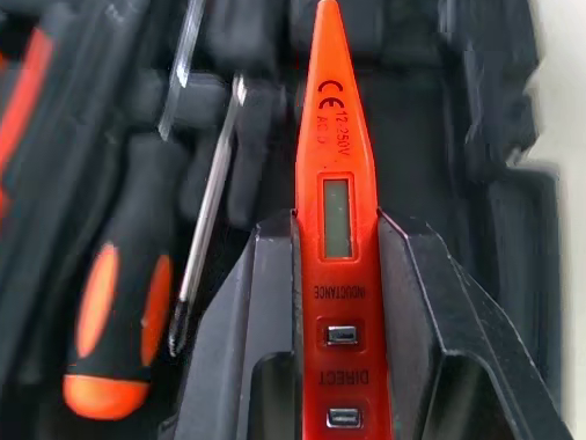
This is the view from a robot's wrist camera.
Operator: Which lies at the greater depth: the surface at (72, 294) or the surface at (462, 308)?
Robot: The surface at (72, 294)
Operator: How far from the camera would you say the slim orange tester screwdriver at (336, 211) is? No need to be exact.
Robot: 9 centimeters
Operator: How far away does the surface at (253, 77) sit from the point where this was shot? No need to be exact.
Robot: 16 centimeters
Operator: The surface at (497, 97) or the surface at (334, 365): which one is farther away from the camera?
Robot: The surface at (497, 97)
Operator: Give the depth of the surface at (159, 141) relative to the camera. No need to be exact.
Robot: 15 centimeters
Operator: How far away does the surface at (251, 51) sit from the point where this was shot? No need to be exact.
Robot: 16 centimeters
